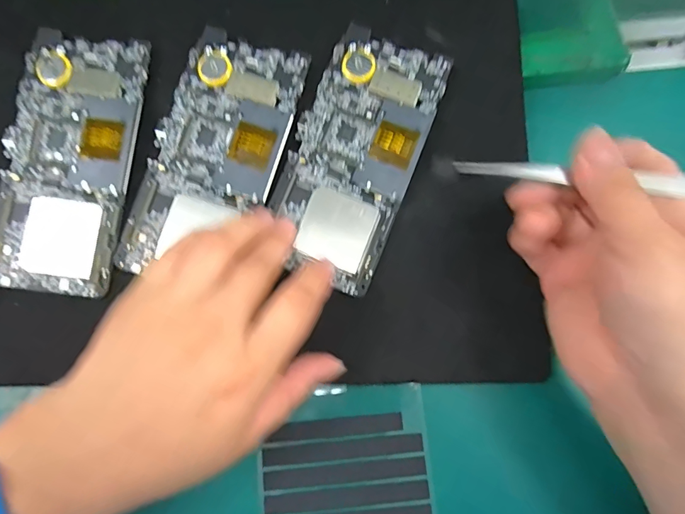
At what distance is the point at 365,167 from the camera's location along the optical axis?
25.2 cm

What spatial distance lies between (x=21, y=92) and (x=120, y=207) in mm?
92

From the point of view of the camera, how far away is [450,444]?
0.240 meters

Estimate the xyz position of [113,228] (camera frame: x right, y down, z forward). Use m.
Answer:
(-0.134, -0.016, 0.248)

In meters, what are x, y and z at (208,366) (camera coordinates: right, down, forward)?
(-0.054, 0.044, 0.170)

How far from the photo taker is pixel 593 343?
19.2 centimetres

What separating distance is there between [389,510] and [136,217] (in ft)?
0.721

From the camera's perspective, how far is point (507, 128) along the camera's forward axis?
0.268 m

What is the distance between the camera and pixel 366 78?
0.257 m

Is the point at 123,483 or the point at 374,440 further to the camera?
the point at 374,440

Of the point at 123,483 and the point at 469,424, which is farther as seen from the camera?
the point at 469,424

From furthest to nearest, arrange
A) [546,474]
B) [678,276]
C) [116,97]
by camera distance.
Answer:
1. [116,97]
2. [546,474]
3. [678,276]

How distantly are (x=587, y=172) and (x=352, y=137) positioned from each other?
0.128 metres

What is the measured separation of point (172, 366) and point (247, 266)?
0.056 m

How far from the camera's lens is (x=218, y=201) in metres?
0.252

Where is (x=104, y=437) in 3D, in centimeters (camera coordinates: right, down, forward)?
(-9.2, 7.0, 16.4)

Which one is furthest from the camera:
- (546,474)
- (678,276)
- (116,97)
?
(116,97)

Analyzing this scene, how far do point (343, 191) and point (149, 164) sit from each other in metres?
0.116

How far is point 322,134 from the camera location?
257 millimetres

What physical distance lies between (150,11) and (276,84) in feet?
0.310

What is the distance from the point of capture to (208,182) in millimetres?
253

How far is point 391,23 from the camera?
0.879 ft

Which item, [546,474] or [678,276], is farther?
[546,474]
